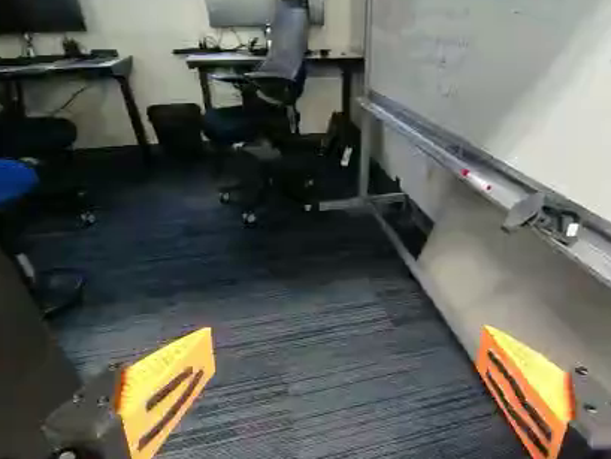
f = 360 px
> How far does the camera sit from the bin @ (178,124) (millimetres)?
2948 mm
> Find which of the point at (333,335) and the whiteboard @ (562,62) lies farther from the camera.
the point at (333,335)
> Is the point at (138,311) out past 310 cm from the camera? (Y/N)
N
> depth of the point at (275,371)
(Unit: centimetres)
124.2 cm
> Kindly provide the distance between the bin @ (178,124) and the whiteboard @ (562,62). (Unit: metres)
2.750 m
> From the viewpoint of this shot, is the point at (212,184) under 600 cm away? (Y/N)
Y
